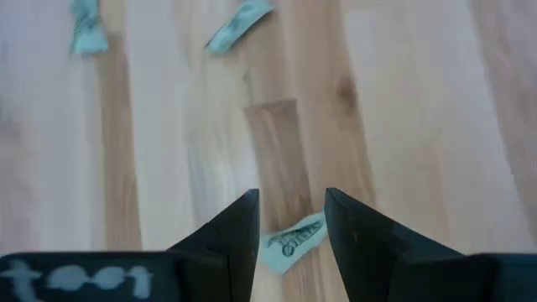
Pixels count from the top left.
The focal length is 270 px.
Figure out the distance from the fingertips to the pale green sachet @ (224, 33).
About 14.7 cm

